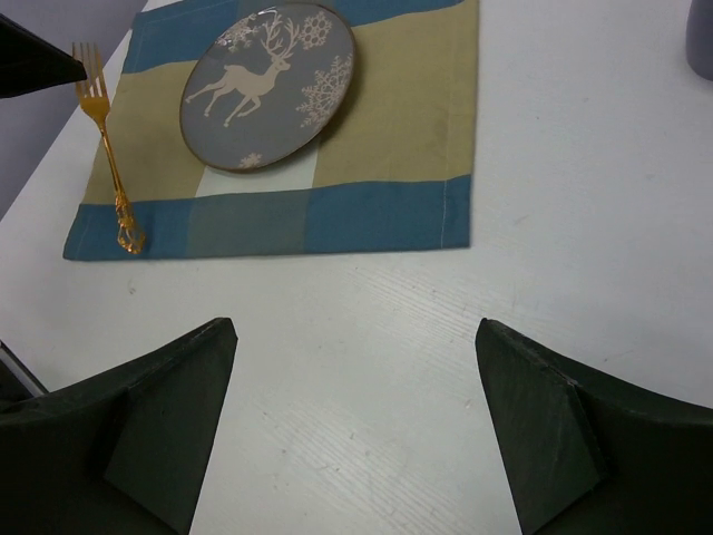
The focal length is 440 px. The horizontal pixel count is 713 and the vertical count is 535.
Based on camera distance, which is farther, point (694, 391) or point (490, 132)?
point (490, 132)

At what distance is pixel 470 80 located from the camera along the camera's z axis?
0.396 metres

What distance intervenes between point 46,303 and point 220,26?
0.397m

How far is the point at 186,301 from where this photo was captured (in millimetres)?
436

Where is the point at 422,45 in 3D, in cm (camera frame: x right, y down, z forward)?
(6.9, -21.6, 42.7)

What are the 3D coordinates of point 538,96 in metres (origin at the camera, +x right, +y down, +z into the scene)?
(0.159, -0.145, 0.373)

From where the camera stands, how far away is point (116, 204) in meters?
0.479

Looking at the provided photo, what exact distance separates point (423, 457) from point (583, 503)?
0.259m

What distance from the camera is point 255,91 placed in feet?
1.588

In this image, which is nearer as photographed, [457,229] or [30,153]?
[457,229]

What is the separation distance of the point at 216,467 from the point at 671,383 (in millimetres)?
347

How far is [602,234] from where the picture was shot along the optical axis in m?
0.322

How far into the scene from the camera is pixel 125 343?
0.447 metres

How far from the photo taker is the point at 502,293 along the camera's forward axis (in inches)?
13.14

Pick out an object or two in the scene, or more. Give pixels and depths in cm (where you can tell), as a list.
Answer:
- plate (267, 84): 48.2 cm
- fork (106, 145)

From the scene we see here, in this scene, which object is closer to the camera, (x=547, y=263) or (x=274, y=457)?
(x=547, y=263)

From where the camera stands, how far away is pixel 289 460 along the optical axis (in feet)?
1.151

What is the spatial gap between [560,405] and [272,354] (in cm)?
32.4
